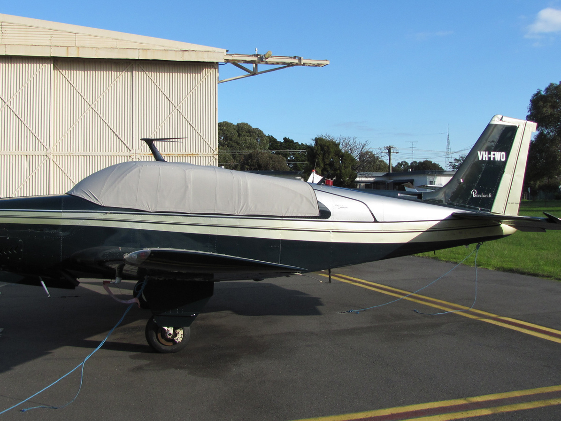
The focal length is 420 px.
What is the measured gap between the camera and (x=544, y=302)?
8158 millimetres

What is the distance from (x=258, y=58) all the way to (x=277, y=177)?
13.5 meters

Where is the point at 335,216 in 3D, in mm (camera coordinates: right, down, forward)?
(829, 96, 6391)

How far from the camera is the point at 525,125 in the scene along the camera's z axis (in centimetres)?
794

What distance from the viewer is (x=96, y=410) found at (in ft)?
12.4

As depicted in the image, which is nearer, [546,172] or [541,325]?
[541,325]

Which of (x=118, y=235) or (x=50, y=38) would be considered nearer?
(x=118, y=235)

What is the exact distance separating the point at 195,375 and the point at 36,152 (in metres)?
12.9

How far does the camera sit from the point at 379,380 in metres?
4.62

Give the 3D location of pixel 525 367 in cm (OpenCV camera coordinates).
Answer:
(286, 184, 506)

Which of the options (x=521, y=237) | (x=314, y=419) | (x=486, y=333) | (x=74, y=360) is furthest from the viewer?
(x=521, y=237)

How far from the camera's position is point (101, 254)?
5128 millimetres

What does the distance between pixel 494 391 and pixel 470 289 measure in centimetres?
538

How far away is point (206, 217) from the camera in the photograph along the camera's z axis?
5.63 meters

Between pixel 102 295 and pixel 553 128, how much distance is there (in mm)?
47935

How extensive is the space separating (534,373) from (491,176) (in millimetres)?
3943

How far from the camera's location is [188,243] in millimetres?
5518

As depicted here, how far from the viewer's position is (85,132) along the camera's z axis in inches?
584

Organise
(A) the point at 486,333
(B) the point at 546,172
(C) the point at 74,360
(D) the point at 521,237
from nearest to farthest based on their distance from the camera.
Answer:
(C) the point at 74,360 → (A) the point at 486,333 → (D) the point at 521,237 → (B) the point at 546,172

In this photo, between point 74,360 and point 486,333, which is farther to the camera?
point 486,333

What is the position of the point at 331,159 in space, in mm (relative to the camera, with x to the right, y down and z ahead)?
(5182, -5261, 43309)

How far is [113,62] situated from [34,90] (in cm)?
295

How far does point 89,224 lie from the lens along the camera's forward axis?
5299mm
